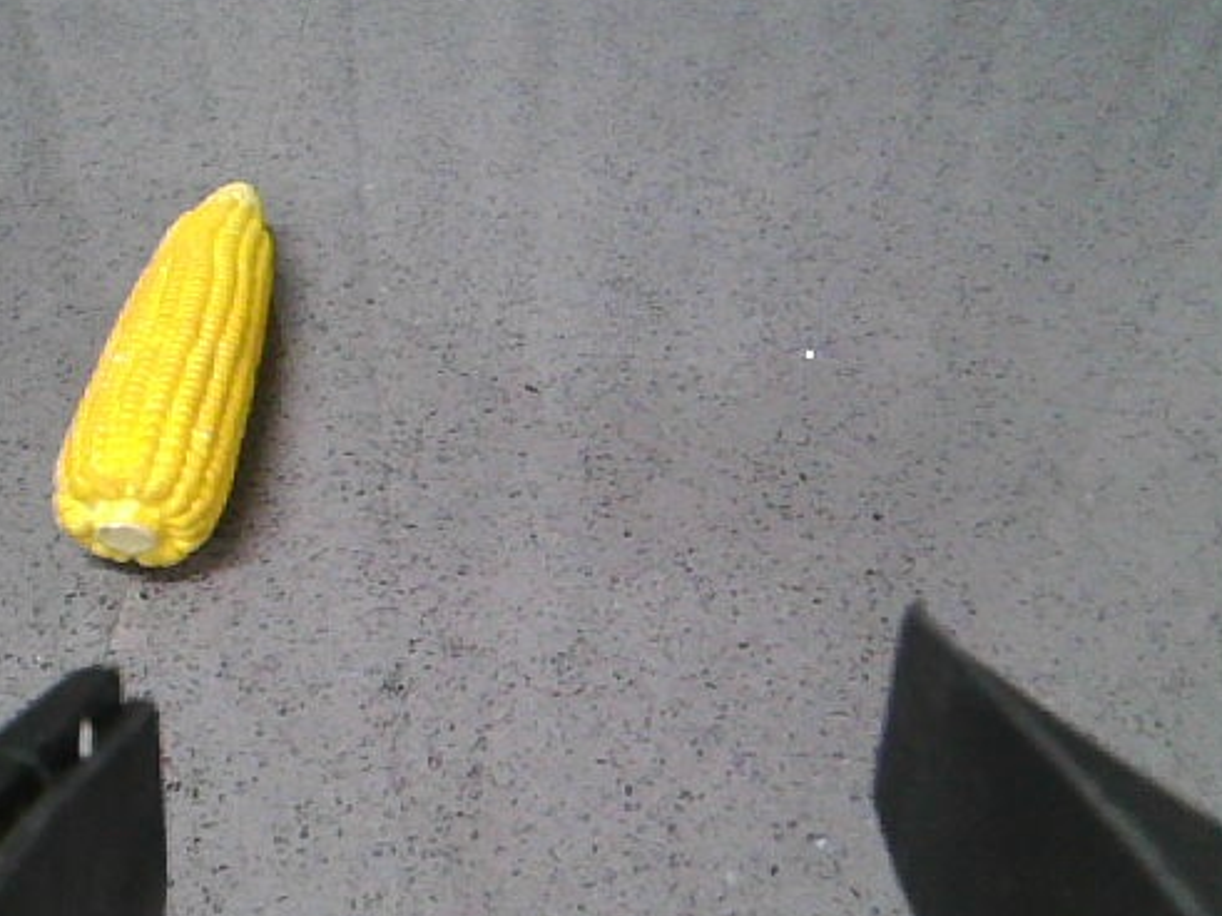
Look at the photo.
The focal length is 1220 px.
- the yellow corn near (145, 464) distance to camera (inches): 14.0
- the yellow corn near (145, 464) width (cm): 4.7
